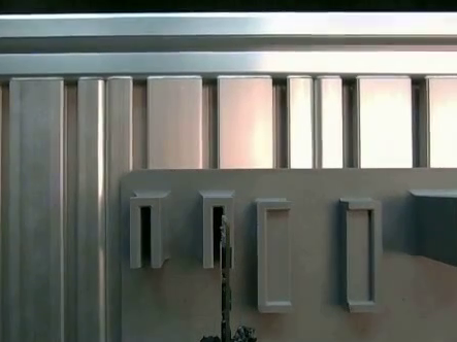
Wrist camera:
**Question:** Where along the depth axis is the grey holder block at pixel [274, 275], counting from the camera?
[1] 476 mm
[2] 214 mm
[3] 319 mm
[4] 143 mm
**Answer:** 2

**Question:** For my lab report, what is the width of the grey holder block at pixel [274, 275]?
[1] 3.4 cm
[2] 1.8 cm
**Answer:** 2

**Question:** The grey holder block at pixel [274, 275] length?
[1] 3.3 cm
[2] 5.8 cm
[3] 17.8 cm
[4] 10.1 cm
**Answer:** 2

